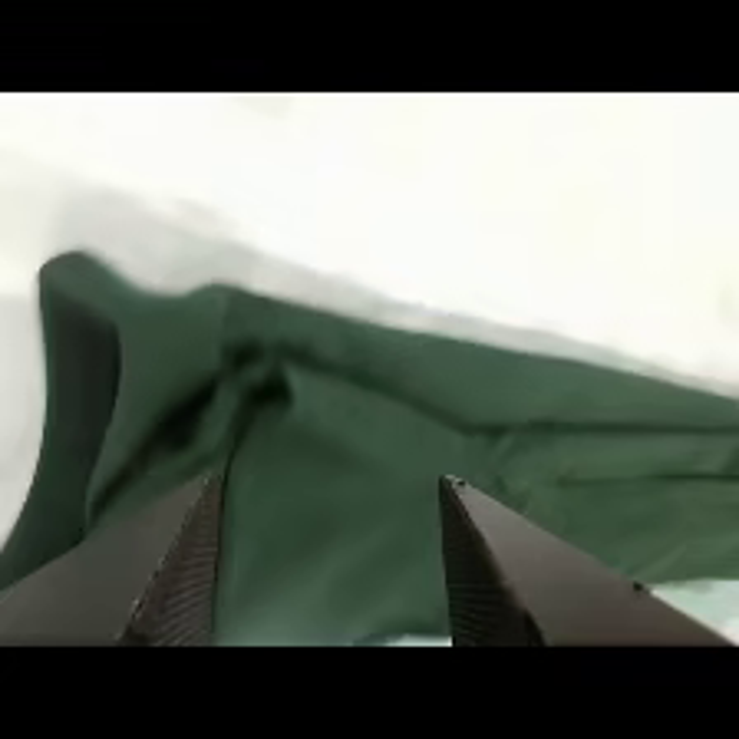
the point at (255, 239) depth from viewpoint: 13 in
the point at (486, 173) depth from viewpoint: 16 in
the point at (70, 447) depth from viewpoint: 11 in
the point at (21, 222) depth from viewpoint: 10 in
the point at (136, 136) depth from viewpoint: 11 in
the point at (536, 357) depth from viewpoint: 18 in
